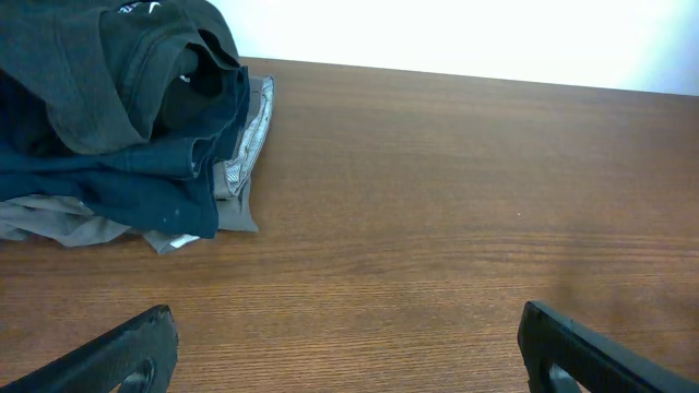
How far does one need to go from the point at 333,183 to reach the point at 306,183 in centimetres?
2.8

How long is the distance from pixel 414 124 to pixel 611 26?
17.39 inches

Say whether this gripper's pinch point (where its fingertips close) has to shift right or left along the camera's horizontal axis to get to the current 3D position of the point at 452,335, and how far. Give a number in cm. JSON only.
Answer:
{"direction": "right", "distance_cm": 7.6}

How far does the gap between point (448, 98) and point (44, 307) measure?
1.753ft

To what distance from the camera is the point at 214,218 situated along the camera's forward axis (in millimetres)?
255

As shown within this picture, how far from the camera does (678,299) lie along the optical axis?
0.32 meters

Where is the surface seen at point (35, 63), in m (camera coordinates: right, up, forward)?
(-0.177, 0.075, 0.198)

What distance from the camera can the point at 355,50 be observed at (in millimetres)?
585

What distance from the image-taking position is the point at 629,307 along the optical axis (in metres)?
0.30

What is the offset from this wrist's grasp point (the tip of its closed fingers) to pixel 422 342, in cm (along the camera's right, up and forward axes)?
(5.2, -6.9, 15.6)

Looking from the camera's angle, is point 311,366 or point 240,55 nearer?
point 311,366

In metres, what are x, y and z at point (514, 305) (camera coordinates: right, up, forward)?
(0.134, -0.088, 0.286)

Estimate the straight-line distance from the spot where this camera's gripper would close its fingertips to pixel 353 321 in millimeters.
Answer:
170

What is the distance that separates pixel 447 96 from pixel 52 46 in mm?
489

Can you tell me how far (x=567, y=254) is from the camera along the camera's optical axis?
1.110 ft

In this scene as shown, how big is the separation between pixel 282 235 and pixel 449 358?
0.16 meters

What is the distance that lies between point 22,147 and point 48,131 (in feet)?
0.06

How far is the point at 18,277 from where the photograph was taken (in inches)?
9.54

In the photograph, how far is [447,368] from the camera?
0.787ft

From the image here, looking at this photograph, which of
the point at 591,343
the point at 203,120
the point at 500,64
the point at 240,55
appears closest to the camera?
the point at 591,343

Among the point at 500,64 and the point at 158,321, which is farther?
the point at 500,64

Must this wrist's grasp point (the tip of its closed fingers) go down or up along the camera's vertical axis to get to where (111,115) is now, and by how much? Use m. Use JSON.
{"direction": "up", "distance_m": 0.084}

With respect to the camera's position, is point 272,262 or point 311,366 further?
point 272,262

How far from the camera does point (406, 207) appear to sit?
1.161 ft

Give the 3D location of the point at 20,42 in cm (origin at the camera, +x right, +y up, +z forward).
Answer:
(-18.4, 8.7, 19.6)

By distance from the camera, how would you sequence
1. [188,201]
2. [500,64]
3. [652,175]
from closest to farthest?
[188,201] < [652,175] < [500,64]

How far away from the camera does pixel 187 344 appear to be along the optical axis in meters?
0.23
